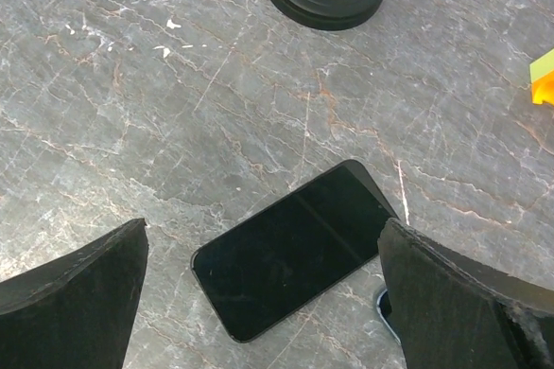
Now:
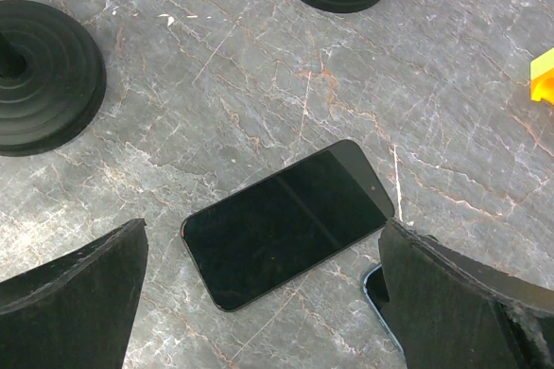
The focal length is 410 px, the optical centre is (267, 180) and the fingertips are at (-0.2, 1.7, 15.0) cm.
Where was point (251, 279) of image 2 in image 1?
[263, 307]
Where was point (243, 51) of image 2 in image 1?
[240, 77]
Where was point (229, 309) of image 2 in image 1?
[244, 340]
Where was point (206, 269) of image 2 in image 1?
[218, 300]
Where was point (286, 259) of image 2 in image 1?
[299, 285]
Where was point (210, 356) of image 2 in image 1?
out of view
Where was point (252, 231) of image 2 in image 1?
[262, 257]
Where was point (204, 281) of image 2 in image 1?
[217, 312]
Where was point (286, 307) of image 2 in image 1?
[301, 333]
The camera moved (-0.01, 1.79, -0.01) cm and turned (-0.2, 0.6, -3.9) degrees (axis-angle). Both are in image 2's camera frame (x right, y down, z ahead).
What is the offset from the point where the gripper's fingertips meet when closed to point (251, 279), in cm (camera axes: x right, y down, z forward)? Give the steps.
Match in image 1: (263, 307)
Lens distortion: small
Corrected for the turn = (263, 307) rotated by (0.2, -0.6, 3.9) degrees = (250, 305)
Shift in y = 305 − 279 = 26 px
Pixels from centre = 305 − 180 = 125 px
Depth = (focal length × move down − pixels from centre × move ahead) / shift = (410 × 1.79 − 125 × (-0.01)) / 26 = (733.9 − (-1.25)) / 26 = 735.15 / 26 = 28.3 cm
Right of the camera = (x − centre x) × depth / focal length = (251 − 267) × 28.3 / 410 = -1.1 cm
Down from the camera = (y − centre y) × depth / focal length = (279 − 180) × 28.3 / 410 = 6.8 cm
From the fingertips = (right, down, depth) − fingertips = (-1.1, 6.8, 28.3) − (-0.2, 1.7, 15.0) = (-0.9, 5.1, 13.3) cm
Between the fingers? no
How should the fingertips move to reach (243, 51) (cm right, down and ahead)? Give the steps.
Match in image 1: (240, 77)
Lens distortion: small
Corrected for the turn = (240, 77) rotated by (0.2, -0.6, 3.9) degrees = (243, 74)
Shift in y = 74 − 51 = 23 px
Pixels from centre = 74 − 180 = -106 px
Depth = (focal length × move down − pixels from centre × move ahead) / shift = (410 × 1.79 − (-106) × (-0.01)) / 23 = (733.9 − 1.06) / 23 = 732.84 / 23 = 31.9 cm
Right of the camera = (x − centre x) × depth / focal length = (243 − 267) × 31.9 / 410 = -1.9 cm
Down from the camera = (y − centre y) × depth / focal length = (51 − 180) × 31.9 / 410 = -10.0 cm
From the fingertips = (right, down, depth) − fingertips = (-1.9, -10.0, 31.9) − (-0.2, 1.7, 15.0) = (-1.7, -11.7, 16.9) cm
Between the fingers? no
